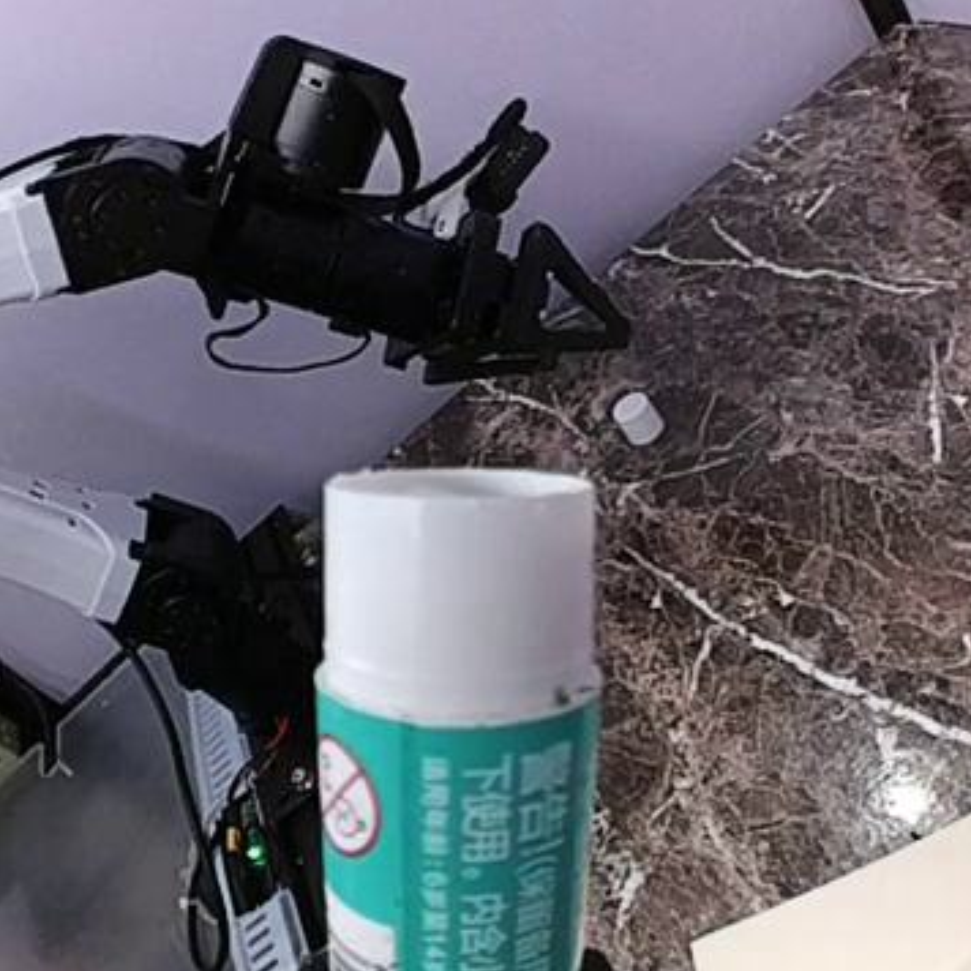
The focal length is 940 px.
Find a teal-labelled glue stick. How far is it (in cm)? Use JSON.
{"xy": [459, 685], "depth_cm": 6.5}
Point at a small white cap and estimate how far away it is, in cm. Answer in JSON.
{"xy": [634, 413], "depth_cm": 54.1}
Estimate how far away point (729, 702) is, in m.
0.401
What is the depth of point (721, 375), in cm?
54.8
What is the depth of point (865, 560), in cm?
40.2
